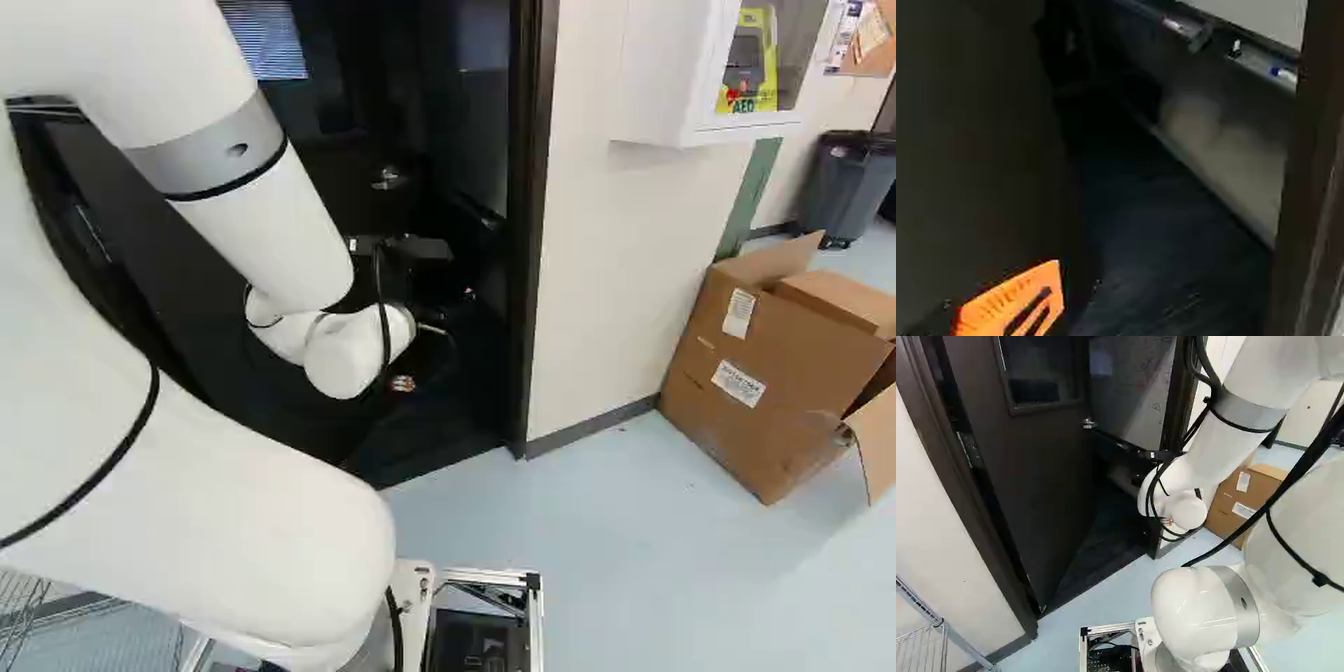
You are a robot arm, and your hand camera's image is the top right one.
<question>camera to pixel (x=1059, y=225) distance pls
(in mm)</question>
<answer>1070 mm.</answer>
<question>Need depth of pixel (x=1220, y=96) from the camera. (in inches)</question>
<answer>Approximately 55.0 in.</answer>
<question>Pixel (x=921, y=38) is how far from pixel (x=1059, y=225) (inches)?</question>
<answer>Roughly 21.7 in in a straight line.</answer>
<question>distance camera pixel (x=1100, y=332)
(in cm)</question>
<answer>About 117.4 cm from the camera.</answer>
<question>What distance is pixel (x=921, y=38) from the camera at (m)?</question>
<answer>Somewhere near 0.658 m.</answer>
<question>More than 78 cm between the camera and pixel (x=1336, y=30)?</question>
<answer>No</answer>
